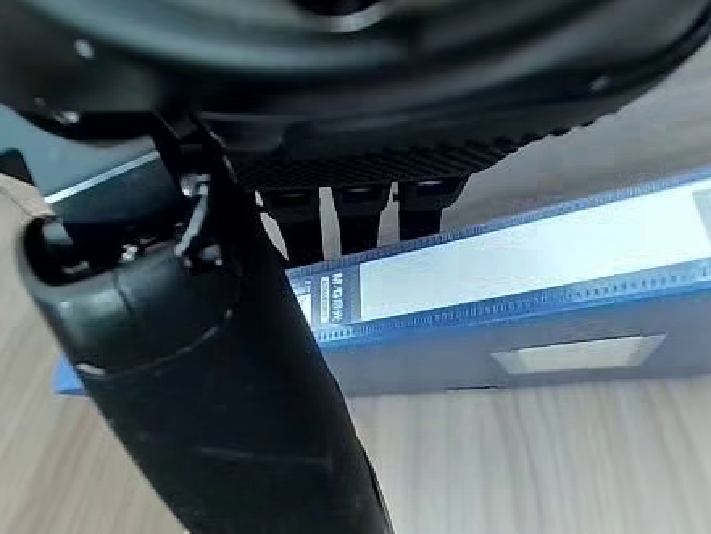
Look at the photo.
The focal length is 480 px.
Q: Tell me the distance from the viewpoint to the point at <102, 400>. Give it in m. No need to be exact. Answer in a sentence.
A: The estimated depth of the point at <102, 400> from the camera is 0.06 m.
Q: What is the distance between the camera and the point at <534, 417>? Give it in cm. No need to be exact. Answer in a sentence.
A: The estimated depth of the point at <534, 417> from the camera is 25 cm.
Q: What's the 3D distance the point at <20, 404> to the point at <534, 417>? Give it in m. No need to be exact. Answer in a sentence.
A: The point at <20, 404> and the point at <534, 417> are 0.26 m apart.
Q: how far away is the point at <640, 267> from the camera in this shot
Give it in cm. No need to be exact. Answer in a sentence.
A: Measured from the camera, the point at <640, 267> is 11 cm away.
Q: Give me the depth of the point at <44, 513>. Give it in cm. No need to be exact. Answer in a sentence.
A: In camera coordinates, the point at <44, 513> has a depth of 22 cm.
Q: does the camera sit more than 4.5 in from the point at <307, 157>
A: No.
